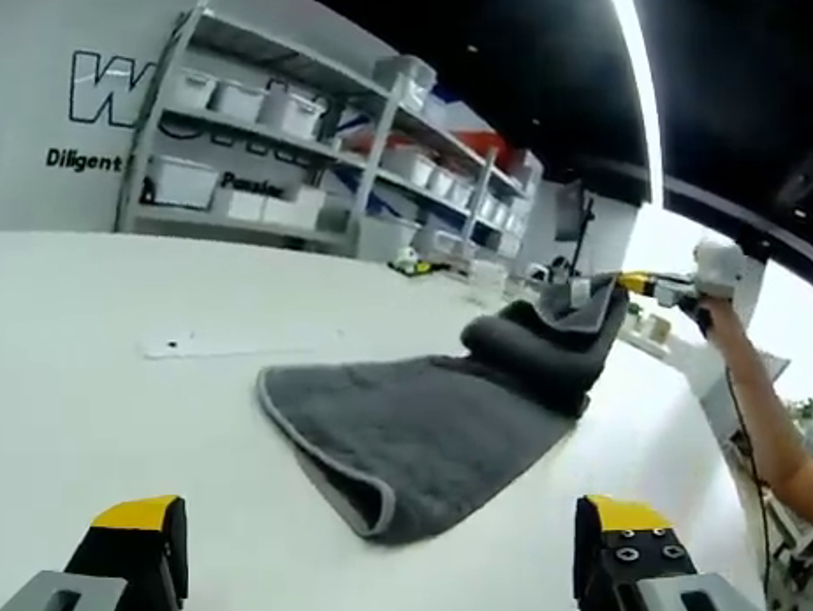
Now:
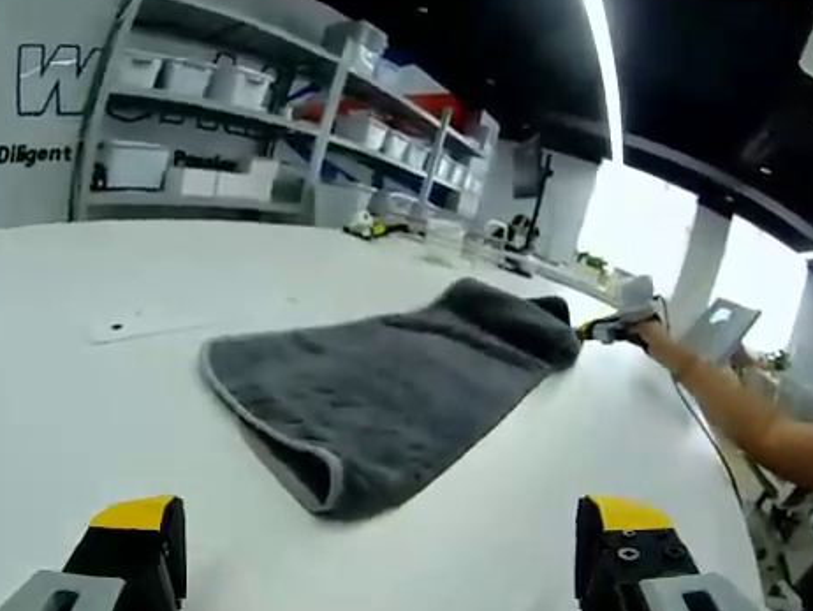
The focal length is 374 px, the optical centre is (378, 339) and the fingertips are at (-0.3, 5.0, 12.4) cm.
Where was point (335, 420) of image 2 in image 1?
[386, 453]
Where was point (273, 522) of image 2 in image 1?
[324, 545]
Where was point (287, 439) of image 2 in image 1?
[343, 467]
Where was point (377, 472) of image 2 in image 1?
[422, 503]
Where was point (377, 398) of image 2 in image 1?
[424, 435]
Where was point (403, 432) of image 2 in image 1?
[447, 467]
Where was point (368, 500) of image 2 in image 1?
[411, 528]
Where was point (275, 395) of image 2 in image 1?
[330, 425]
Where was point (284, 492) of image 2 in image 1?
[336, 517]
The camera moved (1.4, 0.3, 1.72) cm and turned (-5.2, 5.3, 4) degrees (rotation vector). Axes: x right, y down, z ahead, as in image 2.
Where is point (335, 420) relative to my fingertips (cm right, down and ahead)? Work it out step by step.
Same point in image 1: (386, 453)
Lens distortion: small
Corrected for the turn = (386, 453) rotated by (5.2, -5.3, -4) degrees = (358, 417)
Shift in x = 358 - 335 = 23 px
Pixels from centre = 358 - 378 = -20 px
Depth = (focal length * move right - pixels from centre * move ahead) / shift = (374 * 1.4 - (-20) * 1.72) / 23 = (523.6 - (-34.4)) / 23 = 558 / 23 = 24.3 cm
Right of the camera = (x - centre x) * depth / focal length = (335 - 378) * 24.3 / 374 = -2.8 cm
Down from the camera = (y - centre y) * depth / focal length = (420 - 339) * 24.3 / 374 = 5.3 cm
From the fingertips = (right, down, depth) - fingertips = (-2.8, 5.3, 24.3) - (-0.3, 5.0, 12.4) = (-2.5, 0.3, 11.9) cm
Between the fingers? no
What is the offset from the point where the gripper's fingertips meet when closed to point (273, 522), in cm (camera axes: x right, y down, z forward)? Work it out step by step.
Same point in image 1: (324, 545)
Lens distortion: too large to triangulate
Depth ≈ 16.0 cm
Right of the camera ≈ -5.1 cm
Down from the camera ≈ 8.8 cm
From the fingertips = (right, down, depth) - fingertips = (-5.1, 8.8, 16.0) - (-0.3, 5.0, 12.4) = (-4.8, 3.8, 3.6) cm
Between the fingers? no
